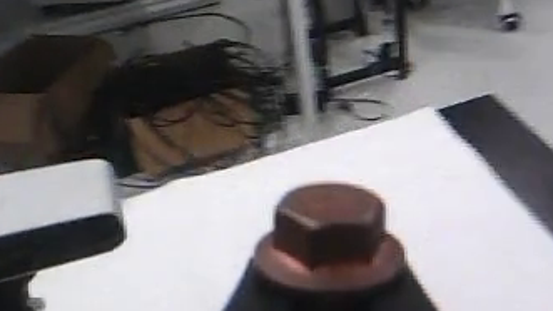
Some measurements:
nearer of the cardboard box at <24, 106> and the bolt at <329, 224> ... bolt
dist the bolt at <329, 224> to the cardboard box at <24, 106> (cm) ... 208.4
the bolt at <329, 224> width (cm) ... 1.4
